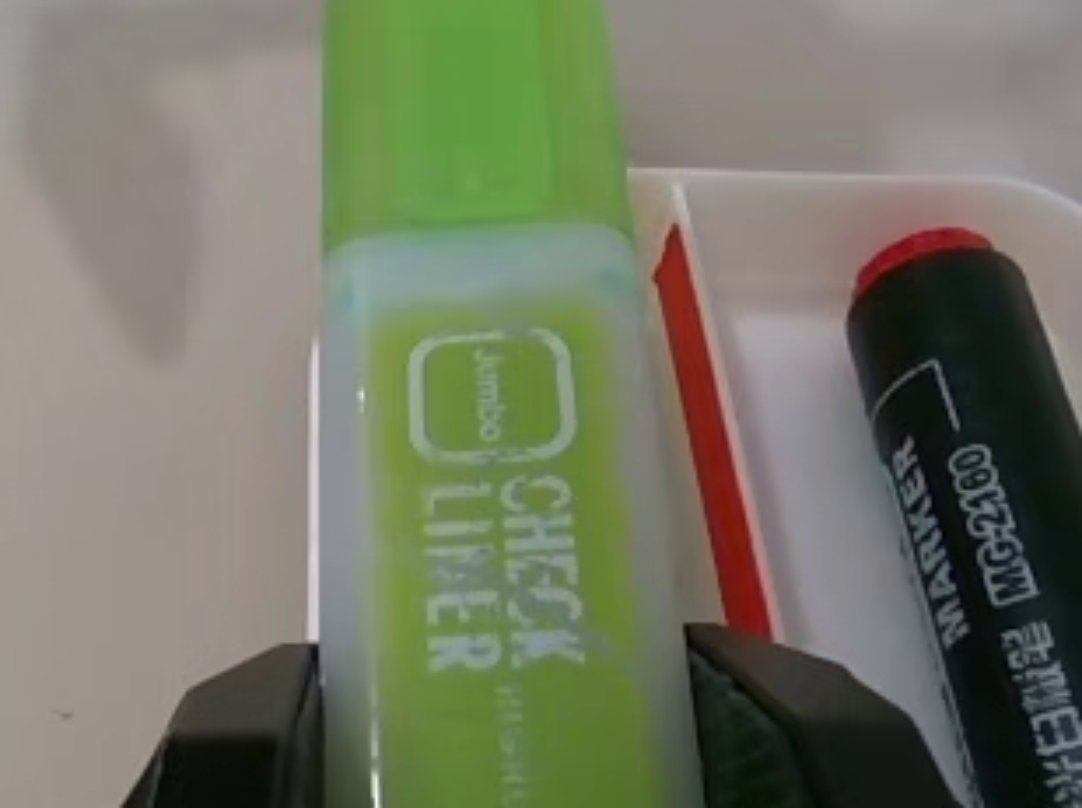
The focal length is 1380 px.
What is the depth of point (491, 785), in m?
0.085
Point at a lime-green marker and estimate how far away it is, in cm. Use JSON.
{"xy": [484, 201], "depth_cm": 11.0}
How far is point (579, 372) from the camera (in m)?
0.099
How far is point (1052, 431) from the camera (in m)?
0.134
